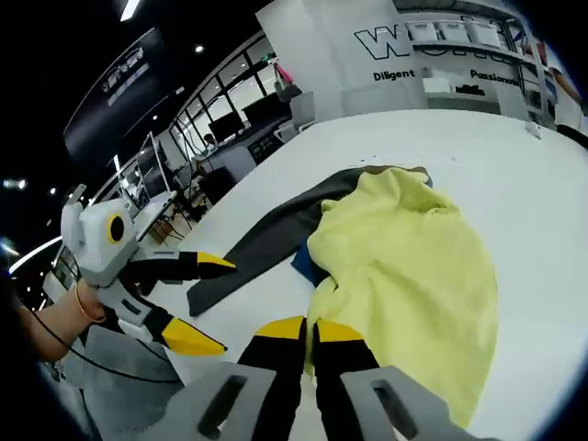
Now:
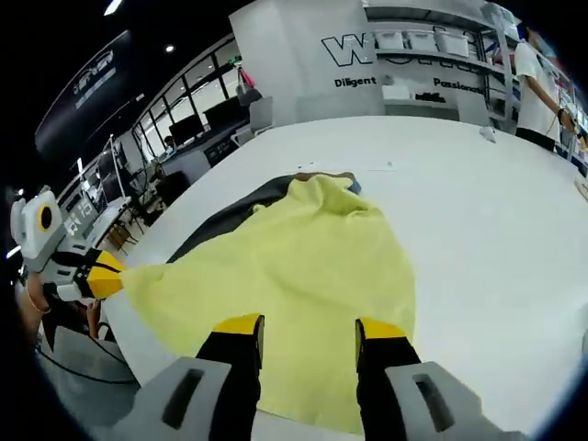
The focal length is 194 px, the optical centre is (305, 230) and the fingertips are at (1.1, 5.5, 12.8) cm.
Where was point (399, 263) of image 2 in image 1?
[483, 263]
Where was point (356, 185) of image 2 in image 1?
[429, 180]
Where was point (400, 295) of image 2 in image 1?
[486, 294]
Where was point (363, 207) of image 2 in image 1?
[441, 204]
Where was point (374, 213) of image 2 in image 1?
[452, 211]
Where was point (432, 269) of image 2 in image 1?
[509, 268]
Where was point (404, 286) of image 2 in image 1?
[489, 285]
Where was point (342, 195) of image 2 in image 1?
[421, 190]
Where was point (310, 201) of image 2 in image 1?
[384, 196]
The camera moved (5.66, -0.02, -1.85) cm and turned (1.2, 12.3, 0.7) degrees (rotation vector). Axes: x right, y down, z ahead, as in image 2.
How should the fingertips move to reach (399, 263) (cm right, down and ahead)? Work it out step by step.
Same point in image 1: (483, 263)
Lens distortion: too large to triangulate
Depth by eye ≈ 21.1 cm
Right of the camera ≈ 11.3 cm
Down from the camera ≈ 3.9 cm
From the fingertips = (right, down, depth) − fingertips = (11.3, 3.9, 21.1) − (1.1, 5.5, 12.8) = (10.2, -1.6, 8.3) cm
Is that point where the fingertips would close? no
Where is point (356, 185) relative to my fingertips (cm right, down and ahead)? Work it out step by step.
Same point in image 1: (429, 180)
Lens distortion: too large to triangulate
Depth by eye ≈ 33.6 cm
Right of the camera ≈ 9.1 cm
Down from the camera ≈ -8.3 cm
From the fingertips = (right, down, depth) − fingertips = (9.1, -8.3, 33.6) − (1.1, 5.5, 12.8) = (8.0, -13.8, 20.8) cm
Is that point where the fingertips would close? no
